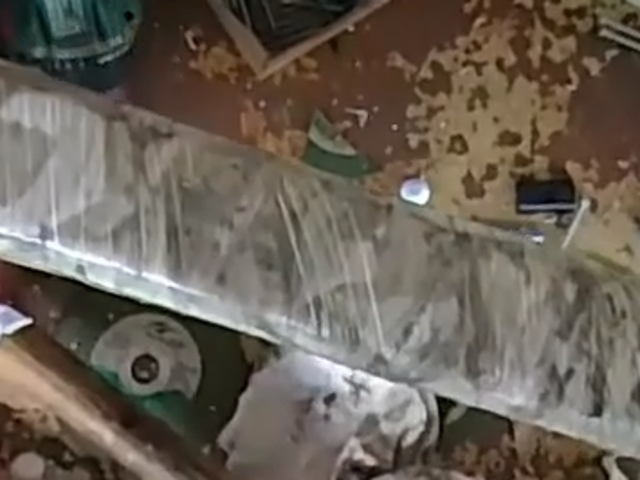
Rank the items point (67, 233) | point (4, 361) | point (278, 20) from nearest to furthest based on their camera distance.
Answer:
point (67, 233) → point (4, 361) → point (278, 20)

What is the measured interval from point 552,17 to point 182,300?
0.356 metres

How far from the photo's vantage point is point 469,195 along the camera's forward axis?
602mm

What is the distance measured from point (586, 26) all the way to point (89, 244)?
1.254ft

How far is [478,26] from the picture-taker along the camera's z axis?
0.608 meters

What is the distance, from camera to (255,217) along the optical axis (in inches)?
13.81

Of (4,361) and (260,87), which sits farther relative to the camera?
(260,87)

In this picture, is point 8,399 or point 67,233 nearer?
point 67,233

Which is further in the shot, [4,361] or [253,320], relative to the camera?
[4,361]

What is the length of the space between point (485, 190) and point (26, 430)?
28.9cm

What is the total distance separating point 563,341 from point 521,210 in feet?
0.827

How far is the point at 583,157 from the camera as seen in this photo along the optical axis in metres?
0.611

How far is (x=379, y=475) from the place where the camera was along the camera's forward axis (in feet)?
1.831

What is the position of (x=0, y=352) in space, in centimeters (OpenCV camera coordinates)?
(-15.9, 5.6, 52.0)

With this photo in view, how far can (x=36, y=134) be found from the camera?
1.128 ft

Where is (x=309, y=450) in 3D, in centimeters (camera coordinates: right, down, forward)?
(-0.6, 11.6, 57.7)

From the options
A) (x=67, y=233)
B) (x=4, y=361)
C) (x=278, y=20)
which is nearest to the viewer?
(x=67, y=233)

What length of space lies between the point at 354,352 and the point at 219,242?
0.060 m

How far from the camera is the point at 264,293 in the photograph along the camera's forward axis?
35.1 centimetres

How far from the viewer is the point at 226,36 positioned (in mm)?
591

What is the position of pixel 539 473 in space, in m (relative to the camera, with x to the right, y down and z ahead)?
(0.126, 0.134, 0.597)

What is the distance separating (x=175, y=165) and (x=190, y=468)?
9.26 inches

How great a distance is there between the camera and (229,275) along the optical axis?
349mm
